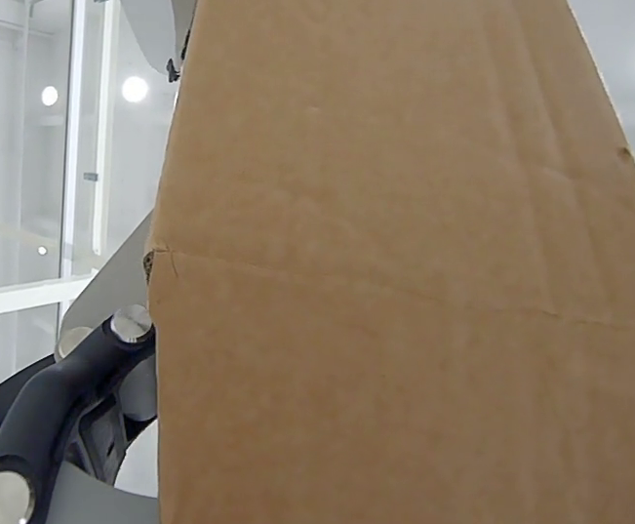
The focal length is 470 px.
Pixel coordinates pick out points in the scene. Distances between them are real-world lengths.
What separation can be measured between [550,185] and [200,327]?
2.25 inches

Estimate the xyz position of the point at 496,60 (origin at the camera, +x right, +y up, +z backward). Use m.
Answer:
(0.031, 0.035, -0.086)

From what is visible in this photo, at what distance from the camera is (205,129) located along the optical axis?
0.068 m

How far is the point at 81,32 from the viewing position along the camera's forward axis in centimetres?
355.4

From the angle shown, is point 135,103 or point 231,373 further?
point 135,103

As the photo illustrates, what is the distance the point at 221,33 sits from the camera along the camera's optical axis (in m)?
0.075

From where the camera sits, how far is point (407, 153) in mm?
74

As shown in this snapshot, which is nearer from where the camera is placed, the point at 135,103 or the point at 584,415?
the point at 584,415

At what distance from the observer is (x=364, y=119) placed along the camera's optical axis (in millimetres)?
75

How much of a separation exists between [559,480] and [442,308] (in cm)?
2.3

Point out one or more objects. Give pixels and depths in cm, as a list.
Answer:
- carton (409, 272): 6.8 cm

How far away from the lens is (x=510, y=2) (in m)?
0.093

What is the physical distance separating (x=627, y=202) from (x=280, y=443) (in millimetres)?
64

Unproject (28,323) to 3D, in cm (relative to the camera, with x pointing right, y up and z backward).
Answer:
(-286.4, -67.4, -424.2)

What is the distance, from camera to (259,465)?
5.6 cm

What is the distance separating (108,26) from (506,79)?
4491 mm

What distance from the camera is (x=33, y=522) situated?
0.180 feet
